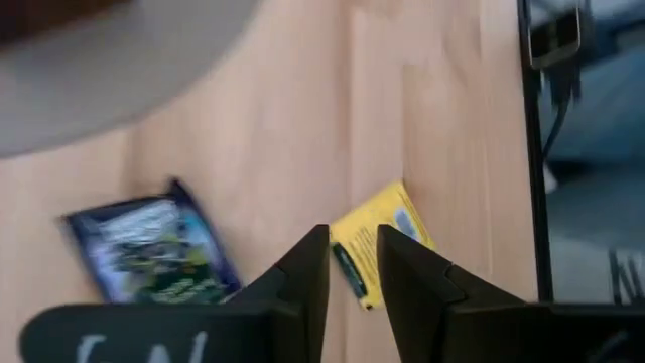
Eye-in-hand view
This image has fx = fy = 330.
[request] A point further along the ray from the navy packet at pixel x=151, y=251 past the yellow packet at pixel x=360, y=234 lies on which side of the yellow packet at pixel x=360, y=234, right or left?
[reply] right
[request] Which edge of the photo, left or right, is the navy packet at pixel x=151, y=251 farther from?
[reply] right
